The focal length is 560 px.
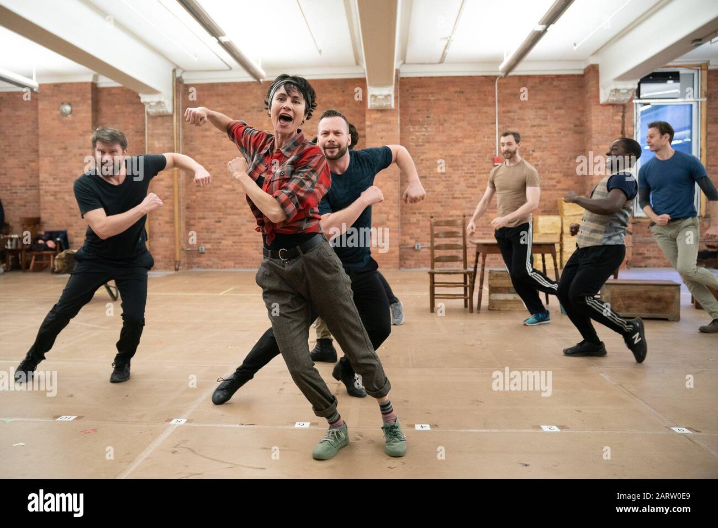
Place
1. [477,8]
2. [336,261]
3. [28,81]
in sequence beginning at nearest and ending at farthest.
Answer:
1. [336,261]
2. [477,8]
3. [28,81]

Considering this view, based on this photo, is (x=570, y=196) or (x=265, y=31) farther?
(x=265, y=31)

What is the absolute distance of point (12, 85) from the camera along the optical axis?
505 inches

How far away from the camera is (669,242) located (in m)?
5.33

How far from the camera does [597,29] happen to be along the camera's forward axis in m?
9.86

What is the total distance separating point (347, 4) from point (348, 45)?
2.16m

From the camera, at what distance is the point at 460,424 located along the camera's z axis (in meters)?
2.87

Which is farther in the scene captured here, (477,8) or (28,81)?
(28,81)

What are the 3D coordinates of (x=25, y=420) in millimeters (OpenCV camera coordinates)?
(-1747, 821, 2947)

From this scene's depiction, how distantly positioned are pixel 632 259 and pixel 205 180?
36.7 feet

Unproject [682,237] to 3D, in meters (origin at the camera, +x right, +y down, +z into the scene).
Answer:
(2.97, -0.25, 5.17)

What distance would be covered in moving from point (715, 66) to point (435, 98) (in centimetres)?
577

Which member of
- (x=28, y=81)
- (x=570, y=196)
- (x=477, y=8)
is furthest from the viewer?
(x=28, y=81)

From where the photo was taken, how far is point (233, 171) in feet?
6.90

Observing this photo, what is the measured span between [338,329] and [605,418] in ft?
5.16

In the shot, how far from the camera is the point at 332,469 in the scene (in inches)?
90.9

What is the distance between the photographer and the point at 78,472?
89.9 inches

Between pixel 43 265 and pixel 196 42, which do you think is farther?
pixel 43 265

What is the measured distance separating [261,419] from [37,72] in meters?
12.1

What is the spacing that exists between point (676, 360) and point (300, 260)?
3.33 metres

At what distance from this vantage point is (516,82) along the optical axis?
11984mm

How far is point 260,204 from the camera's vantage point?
204 cm

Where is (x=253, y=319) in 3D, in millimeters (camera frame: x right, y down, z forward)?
(-1162, 610, 6176)
